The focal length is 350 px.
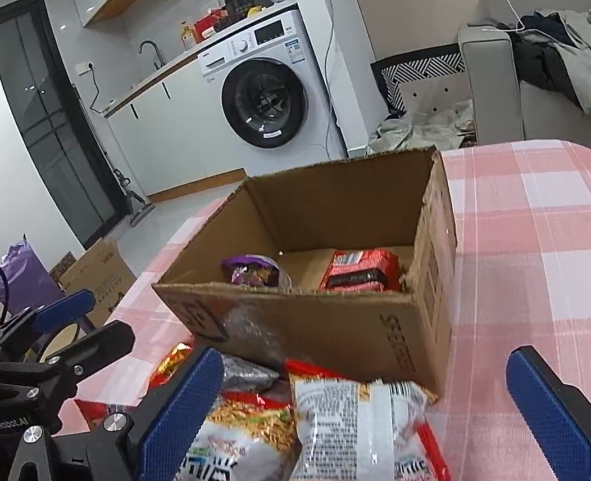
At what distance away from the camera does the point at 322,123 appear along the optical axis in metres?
1.786

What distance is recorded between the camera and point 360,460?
0.110 metres

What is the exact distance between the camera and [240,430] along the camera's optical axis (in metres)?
0.156

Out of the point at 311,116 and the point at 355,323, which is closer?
the point at 355,323

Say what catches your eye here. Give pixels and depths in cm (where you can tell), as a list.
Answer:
- red cookie pack (363, 270): 25.0 cm
- open cardboard box (349, 331): 16.0 cm
- pink checked table (574, 292): 18.7 cm
- purple snack bag (254, 270)

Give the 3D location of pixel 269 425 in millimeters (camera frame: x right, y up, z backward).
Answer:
(-17, -93, -157)

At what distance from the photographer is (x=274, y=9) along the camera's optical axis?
1508 mm

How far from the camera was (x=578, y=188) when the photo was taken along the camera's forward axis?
26.9 centimetres

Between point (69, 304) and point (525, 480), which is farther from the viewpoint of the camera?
point (69, 304)

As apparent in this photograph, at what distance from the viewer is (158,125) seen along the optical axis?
234.5cm

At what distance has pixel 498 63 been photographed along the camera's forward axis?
1.059m

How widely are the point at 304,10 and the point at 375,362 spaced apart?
1794mm

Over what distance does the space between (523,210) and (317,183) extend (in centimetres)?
20.3

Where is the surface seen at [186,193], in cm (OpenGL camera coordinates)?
(-89.1, 37.7, -267.0)

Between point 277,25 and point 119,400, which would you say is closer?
point 119,400

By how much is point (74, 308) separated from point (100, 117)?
3.080 meters

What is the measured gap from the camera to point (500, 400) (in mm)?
160

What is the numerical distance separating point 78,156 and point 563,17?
3411 mm
